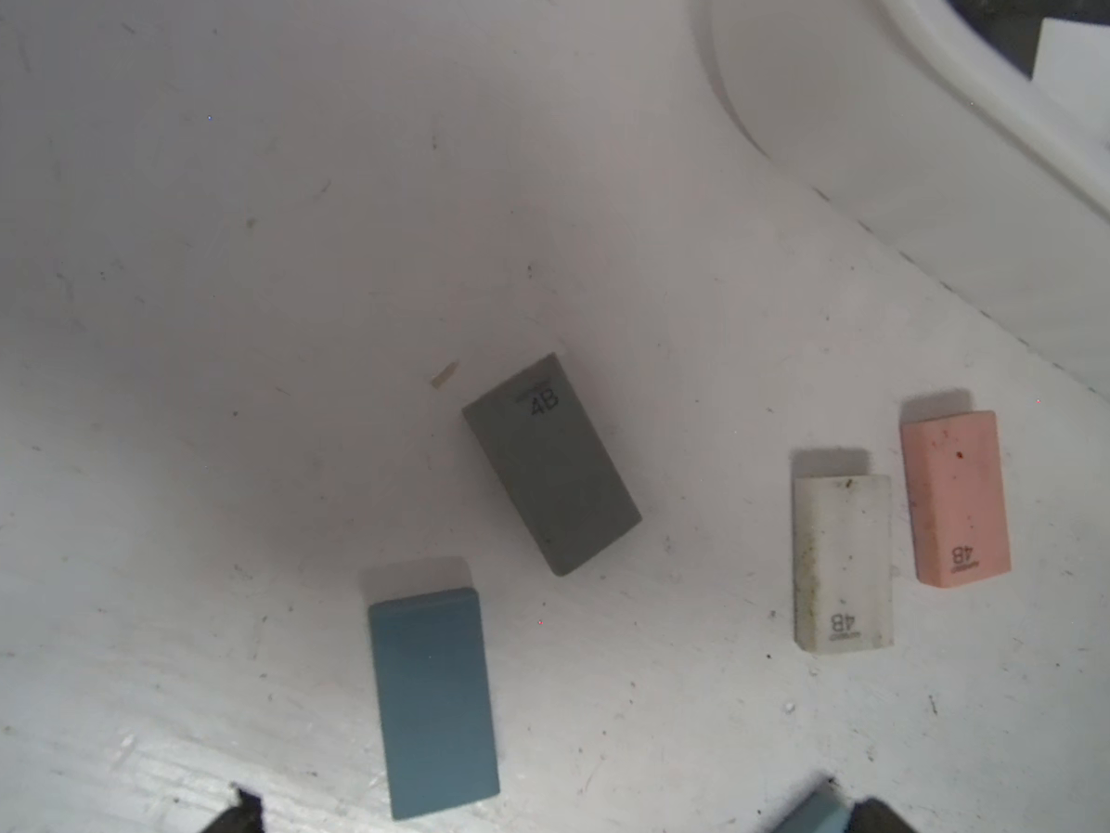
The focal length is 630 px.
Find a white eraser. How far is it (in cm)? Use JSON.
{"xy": [838, 505], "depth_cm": 16.5}
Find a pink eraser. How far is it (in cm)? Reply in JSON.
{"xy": [955, 505], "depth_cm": 17.4}
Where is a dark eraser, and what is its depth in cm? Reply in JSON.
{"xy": [528, 421], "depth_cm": 14.5}
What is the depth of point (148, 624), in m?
0.14
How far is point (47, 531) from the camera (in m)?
0.13
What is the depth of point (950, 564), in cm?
17.4
